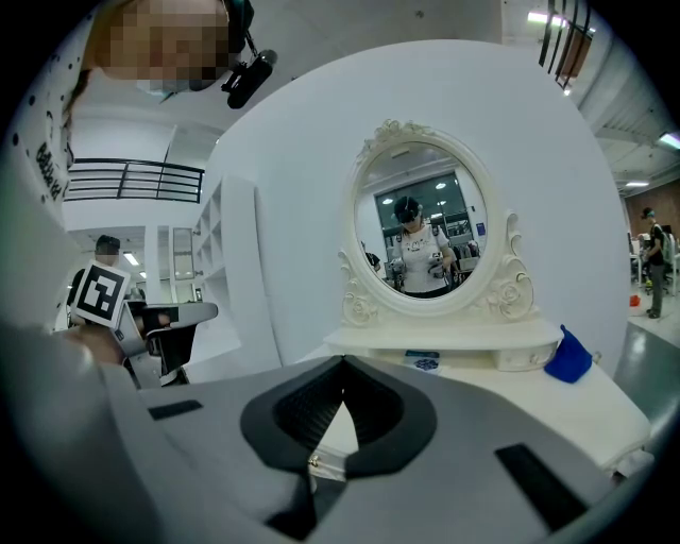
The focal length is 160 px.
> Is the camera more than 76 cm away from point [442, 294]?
no
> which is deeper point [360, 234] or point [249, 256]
point [249, 256]
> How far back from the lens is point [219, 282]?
approximately 135.8 cm
